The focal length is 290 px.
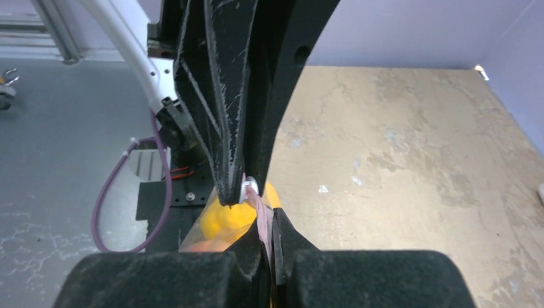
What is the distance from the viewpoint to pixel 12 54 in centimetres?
60.2

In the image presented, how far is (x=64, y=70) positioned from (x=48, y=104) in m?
0.10

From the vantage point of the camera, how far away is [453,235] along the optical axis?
0.49m

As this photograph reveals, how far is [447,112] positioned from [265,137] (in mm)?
681

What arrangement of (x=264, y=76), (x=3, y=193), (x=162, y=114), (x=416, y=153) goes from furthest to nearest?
(x=416, y=153) > (x=3, y=193) > (x=162, y=114) > (x=264, y=76)

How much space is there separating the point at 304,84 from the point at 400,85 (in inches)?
9.61

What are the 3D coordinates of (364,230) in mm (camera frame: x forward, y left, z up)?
(479, -155, -128)

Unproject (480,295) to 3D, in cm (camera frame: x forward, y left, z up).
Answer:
(43.8, -32.6, -22.1)

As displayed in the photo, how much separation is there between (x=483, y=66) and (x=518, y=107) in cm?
16.5

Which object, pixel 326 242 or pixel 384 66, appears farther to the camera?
pixel 384 66

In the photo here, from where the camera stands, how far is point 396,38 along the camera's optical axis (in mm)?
711

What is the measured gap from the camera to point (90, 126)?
525 millimetres

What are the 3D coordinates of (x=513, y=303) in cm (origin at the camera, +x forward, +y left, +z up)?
(43.8, -37.8, -23.3)

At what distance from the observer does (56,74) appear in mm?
586

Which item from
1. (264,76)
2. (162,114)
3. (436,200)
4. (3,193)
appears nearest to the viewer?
(264,76)

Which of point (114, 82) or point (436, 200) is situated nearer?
point (436, 200)

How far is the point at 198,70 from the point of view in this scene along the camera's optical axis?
0.15 m

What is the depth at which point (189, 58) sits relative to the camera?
0.488 feet

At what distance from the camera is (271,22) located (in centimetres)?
12.2

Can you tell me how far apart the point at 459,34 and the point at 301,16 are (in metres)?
0.80

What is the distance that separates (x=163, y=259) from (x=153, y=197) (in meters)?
0.47

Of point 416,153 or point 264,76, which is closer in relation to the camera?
point 264,76

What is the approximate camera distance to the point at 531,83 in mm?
677
